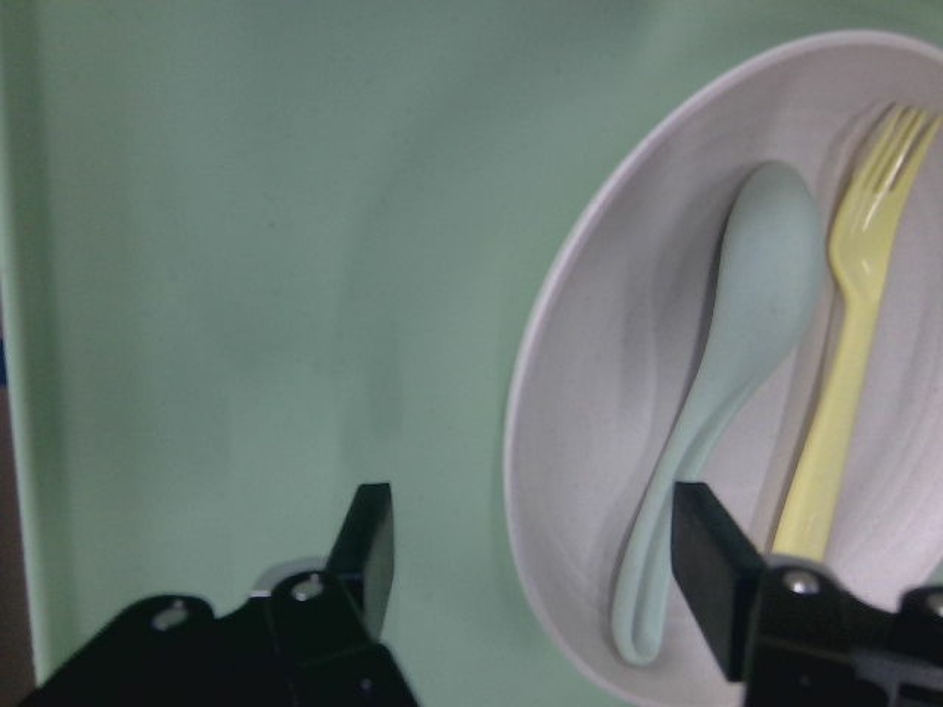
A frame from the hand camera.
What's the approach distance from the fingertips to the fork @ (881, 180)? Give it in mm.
66 millimetres
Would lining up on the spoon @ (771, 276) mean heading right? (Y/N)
Y
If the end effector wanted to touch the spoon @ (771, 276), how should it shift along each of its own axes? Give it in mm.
right 67 millimetres, up 52 millimetres, forward 44 millimetres
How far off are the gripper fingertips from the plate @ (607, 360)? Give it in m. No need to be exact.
0.05 metres
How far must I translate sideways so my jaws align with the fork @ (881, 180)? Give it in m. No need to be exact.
right 0.11 metres
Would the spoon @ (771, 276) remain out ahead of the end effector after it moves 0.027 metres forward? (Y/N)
Y
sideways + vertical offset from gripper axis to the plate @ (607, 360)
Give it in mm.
right 22 millimetres, up 29 millimetres
